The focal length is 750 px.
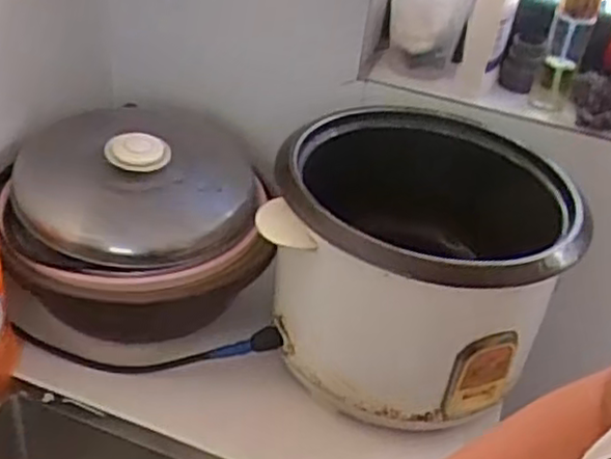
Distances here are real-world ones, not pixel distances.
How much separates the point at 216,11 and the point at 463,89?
0.311m

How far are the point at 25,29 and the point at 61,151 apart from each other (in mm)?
147

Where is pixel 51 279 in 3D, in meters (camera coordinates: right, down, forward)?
(-0.252, 0.050, 0.735)

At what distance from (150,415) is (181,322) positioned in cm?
10.9

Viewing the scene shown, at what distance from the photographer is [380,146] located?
83.6cm

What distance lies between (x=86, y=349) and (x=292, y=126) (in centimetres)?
39.1

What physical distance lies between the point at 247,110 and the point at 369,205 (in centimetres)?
24.3

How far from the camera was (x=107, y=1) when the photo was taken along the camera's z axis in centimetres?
84.9

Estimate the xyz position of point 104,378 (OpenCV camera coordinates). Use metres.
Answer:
(-0.215, 0.159, 0.795)

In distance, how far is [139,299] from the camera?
2.410ft

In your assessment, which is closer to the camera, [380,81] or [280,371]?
[280,371]

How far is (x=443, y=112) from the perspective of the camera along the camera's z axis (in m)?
0.867

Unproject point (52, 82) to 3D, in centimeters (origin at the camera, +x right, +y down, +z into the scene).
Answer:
(-32.5, -18.9, 95.2)

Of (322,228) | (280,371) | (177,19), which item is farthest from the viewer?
(177,19)

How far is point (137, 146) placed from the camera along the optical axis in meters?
0.799

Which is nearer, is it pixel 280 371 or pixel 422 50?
pixel 280 371

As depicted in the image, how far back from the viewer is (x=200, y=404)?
774 mm

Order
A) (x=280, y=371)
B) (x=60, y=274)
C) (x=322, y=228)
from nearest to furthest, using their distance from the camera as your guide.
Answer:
1. (x=322, y=228)
2. (x=60, y=274)
3. (x=280, y=371)

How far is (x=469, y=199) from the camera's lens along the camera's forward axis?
83.5cm

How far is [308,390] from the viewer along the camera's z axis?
797 millimetres

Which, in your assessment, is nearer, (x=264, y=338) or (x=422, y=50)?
(x=264, y=338)

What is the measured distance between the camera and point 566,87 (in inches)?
34.27

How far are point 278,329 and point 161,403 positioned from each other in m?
0.143
